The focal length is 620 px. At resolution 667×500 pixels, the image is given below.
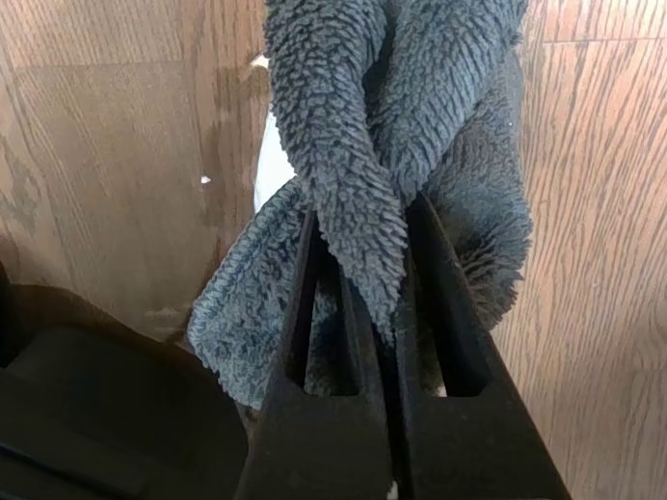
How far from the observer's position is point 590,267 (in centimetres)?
55.4

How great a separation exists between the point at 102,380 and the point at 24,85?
0.243 metres

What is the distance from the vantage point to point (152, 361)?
0.578 m

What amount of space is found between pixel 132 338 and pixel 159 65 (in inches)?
10.43

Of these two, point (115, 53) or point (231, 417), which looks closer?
point (115, 53)

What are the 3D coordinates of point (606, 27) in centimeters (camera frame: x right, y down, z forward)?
(19.5, -15.9, 44.0)

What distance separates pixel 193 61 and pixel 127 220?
5.94 inches

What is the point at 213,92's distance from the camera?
46.1 centimetres

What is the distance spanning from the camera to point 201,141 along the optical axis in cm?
48.2

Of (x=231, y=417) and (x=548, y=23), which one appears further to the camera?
(x=231, y=417)

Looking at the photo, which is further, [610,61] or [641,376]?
[641,376]

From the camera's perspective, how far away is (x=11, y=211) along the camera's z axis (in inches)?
20.26

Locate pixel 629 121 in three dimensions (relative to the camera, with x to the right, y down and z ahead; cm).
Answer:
(22.9, -9.9, 48.0)

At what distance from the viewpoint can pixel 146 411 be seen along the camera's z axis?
20.39 inches

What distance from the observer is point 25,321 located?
0.577m

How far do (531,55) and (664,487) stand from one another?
535 mm

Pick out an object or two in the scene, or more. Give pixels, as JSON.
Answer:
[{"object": "cloth", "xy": [394, 67]}]

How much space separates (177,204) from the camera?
512 mm
